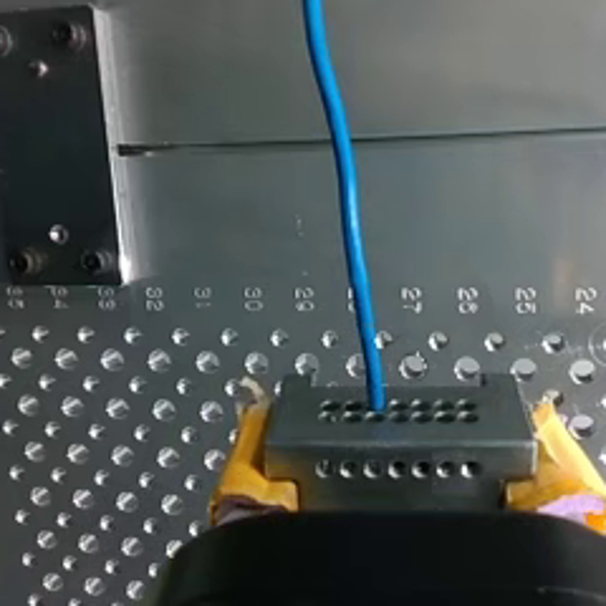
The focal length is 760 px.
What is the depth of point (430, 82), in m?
0.25
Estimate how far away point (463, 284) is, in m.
0.27
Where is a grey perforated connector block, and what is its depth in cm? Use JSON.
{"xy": [430, 453], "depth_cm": 12.2}
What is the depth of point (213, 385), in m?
0.29
